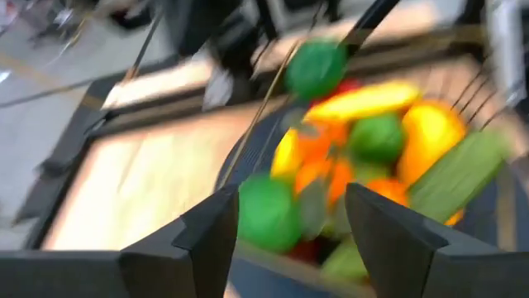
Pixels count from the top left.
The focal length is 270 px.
Where would you grab the cucumber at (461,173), its left or right side, to pull it out toward the nearest side edge of the image? Answer: Right
To centre the basket at (432,59) in the photo, should the basket at (432,59) be slid right or left, as seen from the camera? Answer: Left
Is the basket at (432,59) more or less of a hazard to an arm working on the right side of the view than to one on the left? Answer: More
